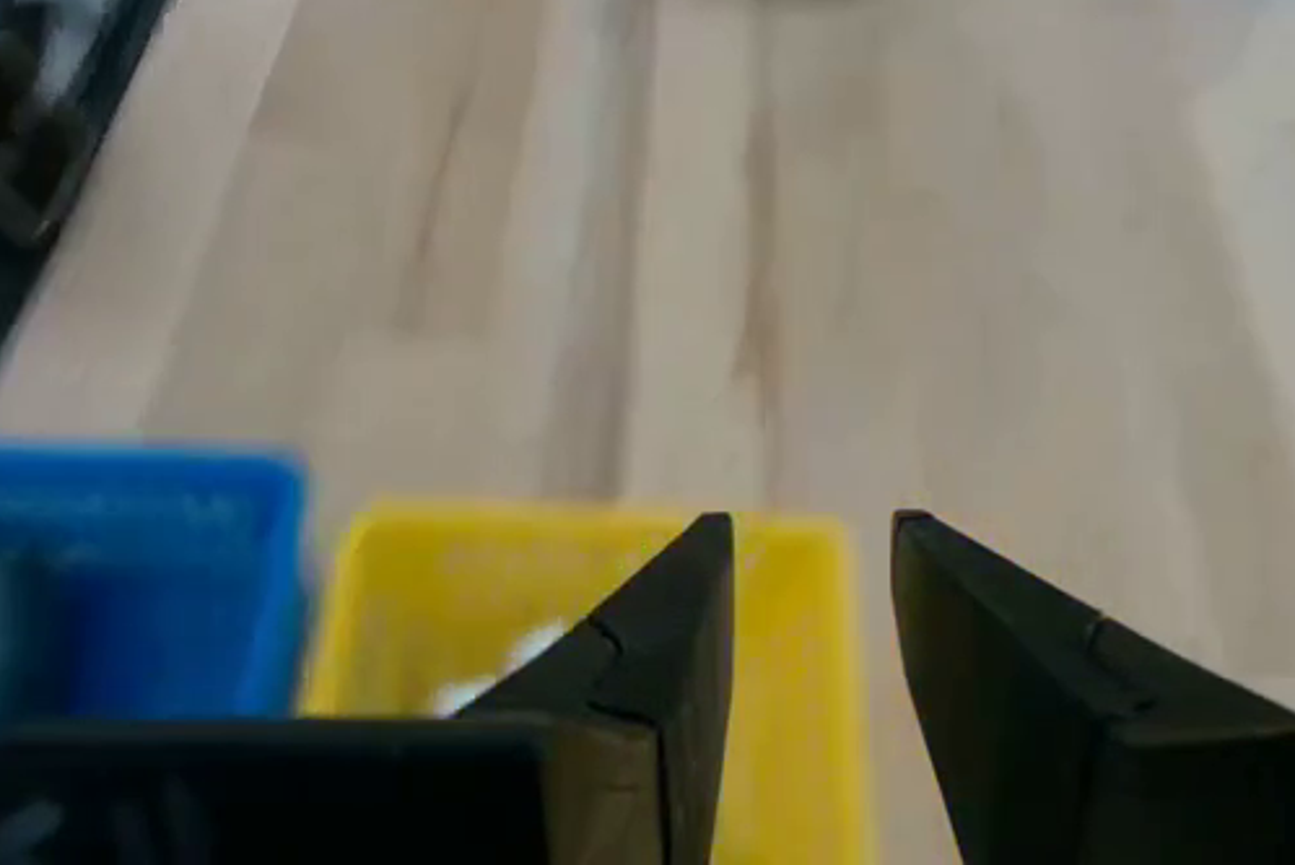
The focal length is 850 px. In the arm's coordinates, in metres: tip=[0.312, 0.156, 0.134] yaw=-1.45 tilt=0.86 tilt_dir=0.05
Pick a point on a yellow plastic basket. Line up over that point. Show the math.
Yellow plastic basket: pixel (790, 583)
Where the gripper would land: (727, 715)
Gap right in the picture ≈ 0.012 m
Gap up in the picture ≈ 0.025 m
Picture right, in the arm's axes = (cos(yaw), sin(yaw)) = (cos(-1.45), sin(-1.45)) = (0.121, -0.993)
Picture up, in the arm's axes = (-sin(yaw), cos(yaw)) = (0.993, 0.121)
Move = gap right × picture right + gap up × picture up = 0.012 × (0.121, -0.993) + 0.025 × (0.993, 0.121) = (0.026, -0.009) m
New position = tip + move = (0.312, 0.156) + (0.026, -0.009) = (0.338, 0.147) m
Length of the move = √(0.026² + (-0.009)²) = 0.028 m
Lined up to begin with (within 0.02 m)? 0.028 ≥ 0.02, so no
